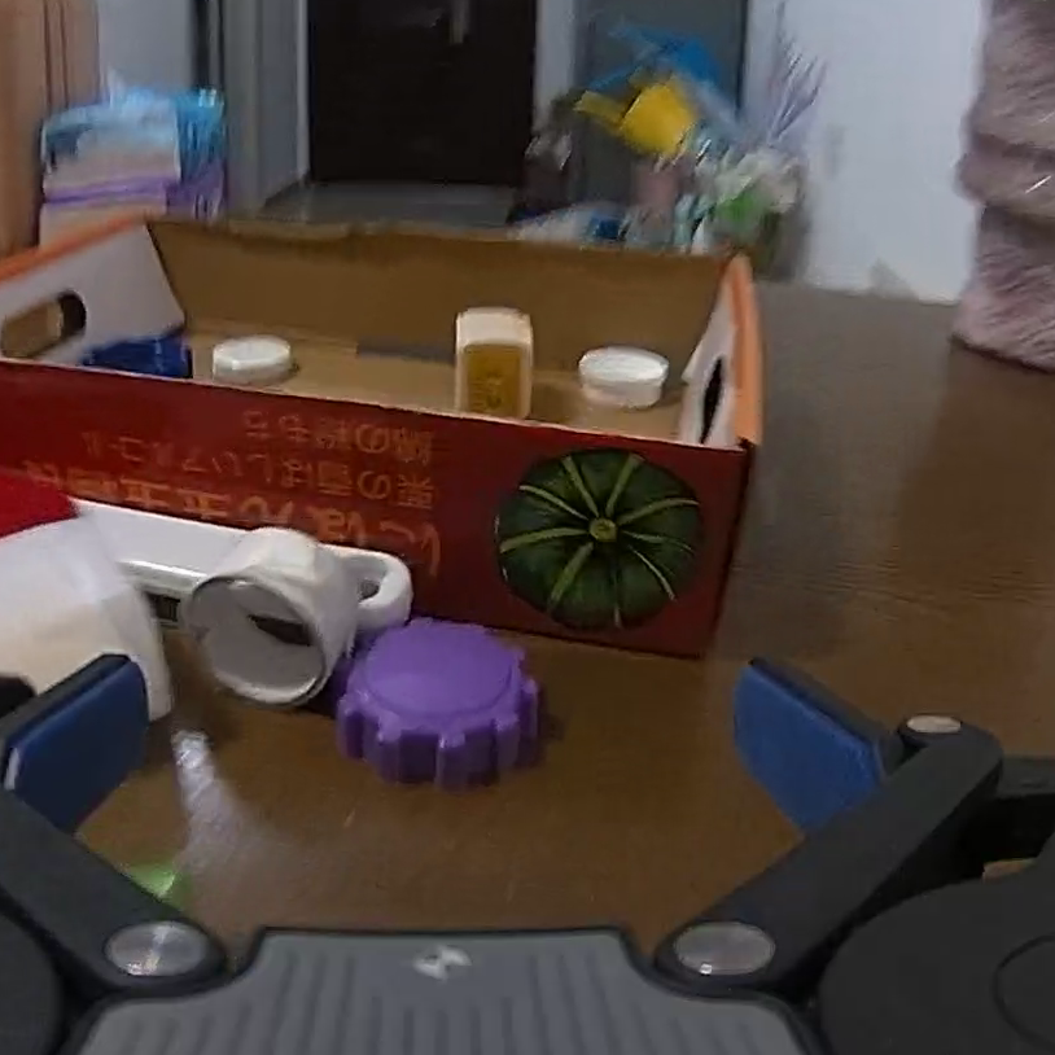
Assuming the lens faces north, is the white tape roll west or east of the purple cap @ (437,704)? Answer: West.
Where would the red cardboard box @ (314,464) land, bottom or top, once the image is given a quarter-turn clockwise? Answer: Top.
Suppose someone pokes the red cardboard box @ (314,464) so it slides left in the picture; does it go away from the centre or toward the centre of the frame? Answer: Away from the centre.
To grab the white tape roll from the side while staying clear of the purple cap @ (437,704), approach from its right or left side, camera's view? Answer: Left.
